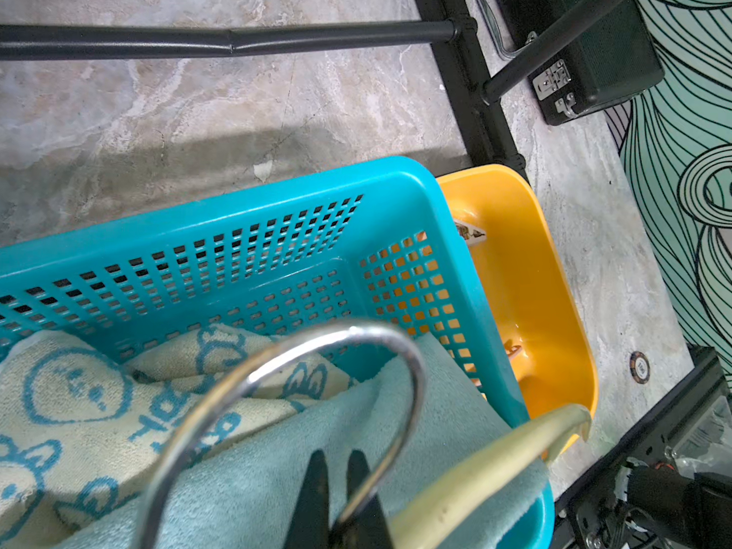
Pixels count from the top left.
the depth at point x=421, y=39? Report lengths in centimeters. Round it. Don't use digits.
Thirty-six centimetres.
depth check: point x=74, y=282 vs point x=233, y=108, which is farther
Point x=233, y=108.
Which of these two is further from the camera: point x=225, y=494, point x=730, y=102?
Point x=730, y=102.
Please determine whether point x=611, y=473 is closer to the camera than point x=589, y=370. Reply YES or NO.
NO.
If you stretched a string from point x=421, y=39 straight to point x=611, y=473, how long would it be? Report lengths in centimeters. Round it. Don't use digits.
Fifty-one centimetres.
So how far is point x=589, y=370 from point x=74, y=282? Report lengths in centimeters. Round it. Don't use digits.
Forty-one centimetres.
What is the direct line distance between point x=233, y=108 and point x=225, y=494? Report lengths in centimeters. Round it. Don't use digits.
Twenty-seven centimetres.
